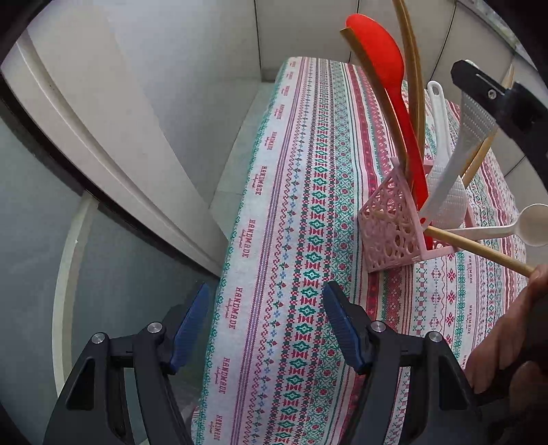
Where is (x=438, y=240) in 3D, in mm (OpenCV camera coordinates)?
(124, 7, 116)

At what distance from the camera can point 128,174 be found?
12.5 centimetres

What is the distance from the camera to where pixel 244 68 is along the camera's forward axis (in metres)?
0.600

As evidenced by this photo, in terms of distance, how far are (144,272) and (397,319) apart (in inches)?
10.83

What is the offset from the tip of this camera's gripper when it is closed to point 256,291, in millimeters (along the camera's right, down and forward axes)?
(-11, 24, 69)

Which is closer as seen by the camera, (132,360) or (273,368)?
(132,360)

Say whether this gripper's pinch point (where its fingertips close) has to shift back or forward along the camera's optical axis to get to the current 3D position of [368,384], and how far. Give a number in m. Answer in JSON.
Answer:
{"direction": "back", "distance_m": 0.085}

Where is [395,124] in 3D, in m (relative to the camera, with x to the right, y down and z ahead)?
(0.080, -0.066, 0.101)

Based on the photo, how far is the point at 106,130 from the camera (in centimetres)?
9.2

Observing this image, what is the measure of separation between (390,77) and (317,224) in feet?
0.542

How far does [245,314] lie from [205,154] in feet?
1.480

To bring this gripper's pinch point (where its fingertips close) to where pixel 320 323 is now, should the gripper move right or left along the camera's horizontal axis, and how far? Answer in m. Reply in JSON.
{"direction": "right", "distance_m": 0.052}

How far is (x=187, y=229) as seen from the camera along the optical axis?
236 millimetres

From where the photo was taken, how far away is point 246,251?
214 mm

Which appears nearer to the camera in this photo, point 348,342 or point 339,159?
point 348,342

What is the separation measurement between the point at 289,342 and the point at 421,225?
15.3 centimetres

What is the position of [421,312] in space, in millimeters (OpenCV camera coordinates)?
(176, 93, 181)

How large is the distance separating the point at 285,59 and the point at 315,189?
86.8 centimetres

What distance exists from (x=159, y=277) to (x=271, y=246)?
13.6 cm

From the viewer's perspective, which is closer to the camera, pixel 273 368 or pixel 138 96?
pixel 138 96

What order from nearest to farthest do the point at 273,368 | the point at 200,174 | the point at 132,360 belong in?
the point at 132,360
the point at 273,368
the point at 200,174

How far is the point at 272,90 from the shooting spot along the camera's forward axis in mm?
835

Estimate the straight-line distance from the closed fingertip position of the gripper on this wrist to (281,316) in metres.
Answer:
0.077

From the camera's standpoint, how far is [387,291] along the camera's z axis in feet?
0.634

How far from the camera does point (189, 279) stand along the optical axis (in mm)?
298

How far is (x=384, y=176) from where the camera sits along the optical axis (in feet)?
0.810

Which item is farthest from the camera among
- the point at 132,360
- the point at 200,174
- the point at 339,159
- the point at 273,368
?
the point at 200,174
